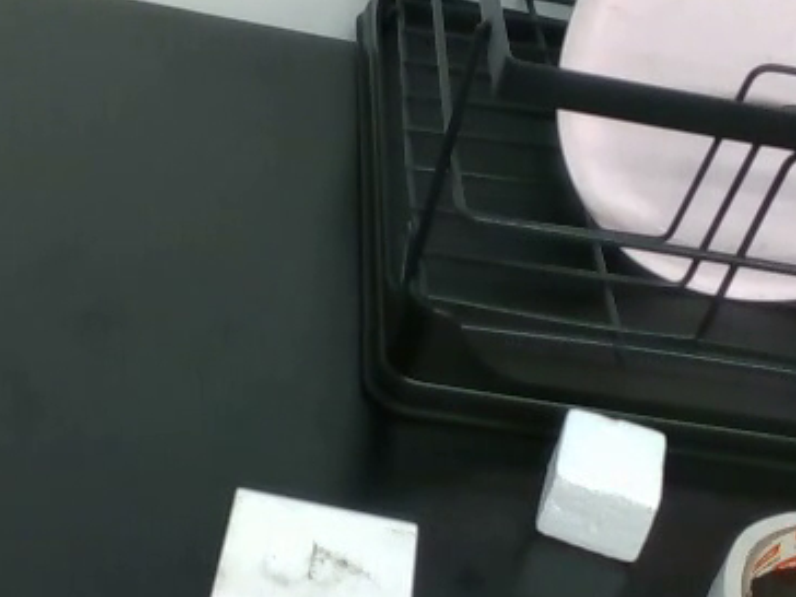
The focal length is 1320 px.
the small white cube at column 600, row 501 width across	3.5 cm
